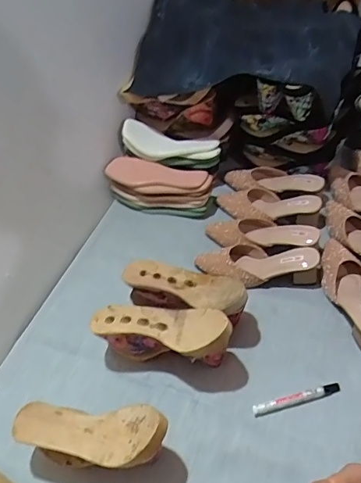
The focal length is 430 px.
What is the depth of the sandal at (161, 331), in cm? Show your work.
Edges: (90, 328), (230, 338)
Physical span across the view ~ 24.3 cm
Span in the image = sqrt((230 - 90)**2 + (338 - 328)**2) = 140 px
Distance = focal length * physical span / span in the image = 430 * 24.3 / 140 = 74.6 cm
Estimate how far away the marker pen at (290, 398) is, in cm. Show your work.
Edges: (253, 412), (339, 387)
Physical span across the view ~ 15.1 cm
Span in the image = sqrt((339 - 253)**2 + (412 - 387)**2) = 90 px
Distance = focal length * physical span / span in the image = 430 * 15.1 / 90 = 72.1 cm
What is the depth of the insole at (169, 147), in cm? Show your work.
Edges: (122, 124), (216, 147)
Physical span across the view ~ 23.0 cm
Span in the image = sqrt((216 - 122)**2 + (147 - 124)**2) = 97 px
Distance = focal length * physical span / span in the image = 430 * 23.0 / 97 = 102.0 cm
